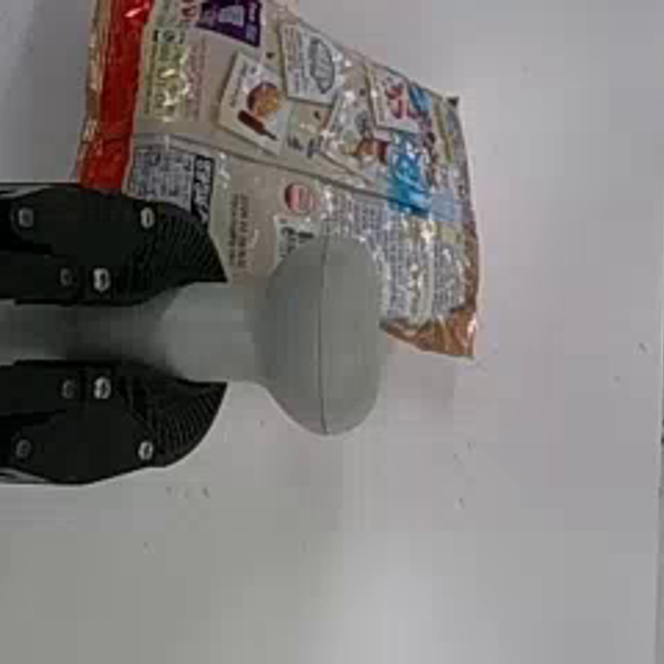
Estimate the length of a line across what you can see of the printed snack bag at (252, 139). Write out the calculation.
True size ≈ 20.2 cm
Edges: (89, 79), (473, 222)
Apparent size = √((473 - 89)² + (222 - 79)²) = 410 px
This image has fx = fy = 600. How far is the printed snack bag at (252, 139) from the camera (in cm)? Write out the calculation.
Distance = focal length × true size / apparent size = 600 × 20.2 / 410 = 29.6 cm
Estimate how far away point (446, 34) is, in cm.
42.3
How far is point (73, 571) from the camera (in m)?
0.262
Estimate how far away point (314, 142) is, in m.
0.289
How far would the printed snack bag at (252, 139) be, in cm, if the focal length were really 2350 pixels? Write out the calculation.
Distance = focal length × true size / apparent size = 2350 × 20.2 / 410 = 115.8 cm
